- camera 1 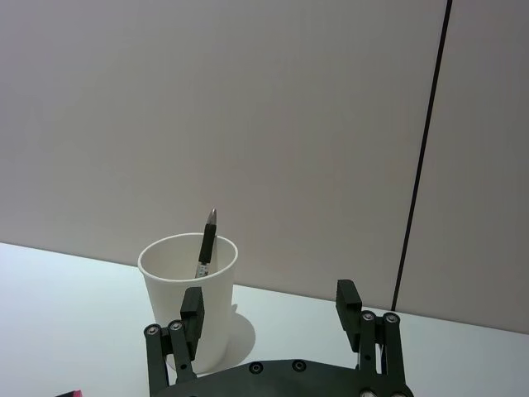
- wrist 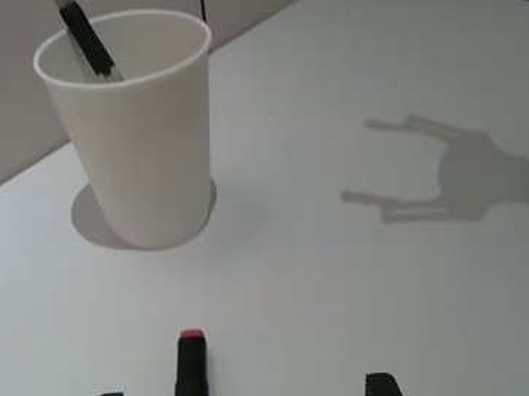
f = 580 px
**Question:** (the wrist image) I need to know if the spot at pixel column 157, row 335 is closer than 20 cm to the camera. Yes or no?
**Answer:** No.

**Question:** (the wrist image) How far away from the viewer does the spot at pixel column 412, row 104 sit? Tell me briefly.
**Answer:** I'd say 45.9 cm.

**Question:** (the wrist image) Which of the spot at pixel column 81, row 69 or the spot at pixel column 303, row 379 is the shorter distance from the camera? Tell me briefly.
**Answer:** Going with the spot at pixel column 303, row 379.

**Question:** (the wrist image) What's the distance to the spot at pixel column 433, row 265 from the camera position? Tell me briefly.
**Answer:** That's 32.4 cm.

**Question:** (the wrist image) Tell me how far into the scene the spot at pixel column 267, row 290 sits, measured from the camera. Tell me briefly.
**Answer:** The camera is 31.2 cm from the spot at pixel column 267, row 290.

